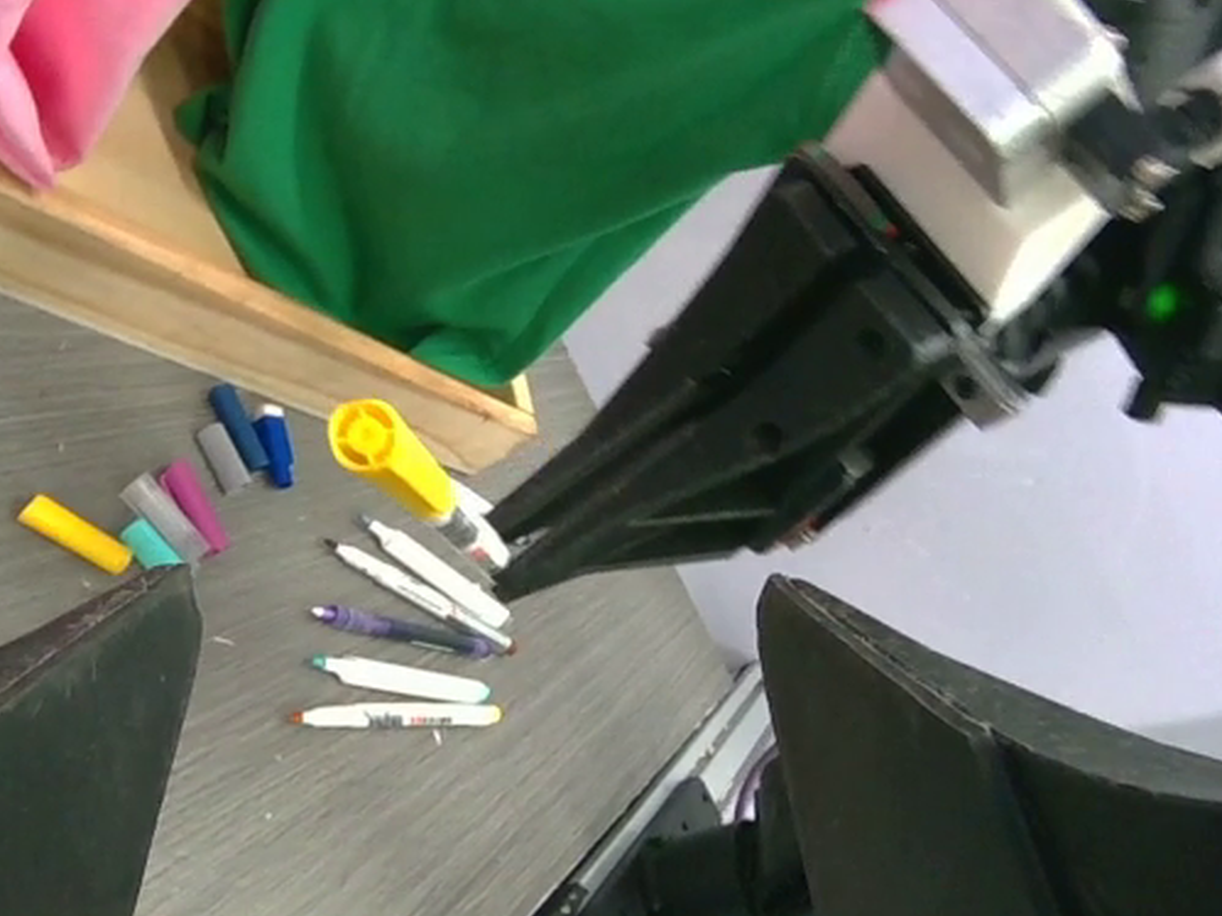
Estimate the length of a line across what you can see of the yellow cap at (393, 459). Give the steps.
Actual size ~ 1.1 cm
Edge pixels: (372, 481), (415, 437)
Apparent size = sqrt((415 - 372)**2 + (481 - 437)**2) = 62 px
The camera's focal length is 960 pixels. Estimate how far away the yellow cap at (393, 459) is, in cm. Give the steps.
Depth = focal length * actual size / apparent size = 960 * 1.1 / 62 = 17.0 cm
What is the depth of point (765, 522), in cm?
26.7
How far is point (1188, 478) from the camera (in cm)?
62.2
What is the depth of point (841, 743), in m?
0.113
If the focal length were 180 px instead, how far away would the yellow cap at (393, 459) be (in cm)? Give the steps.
Depth = focal length * actual size / apparent size = 180 * 1.1 / 62 = 3.2 cm
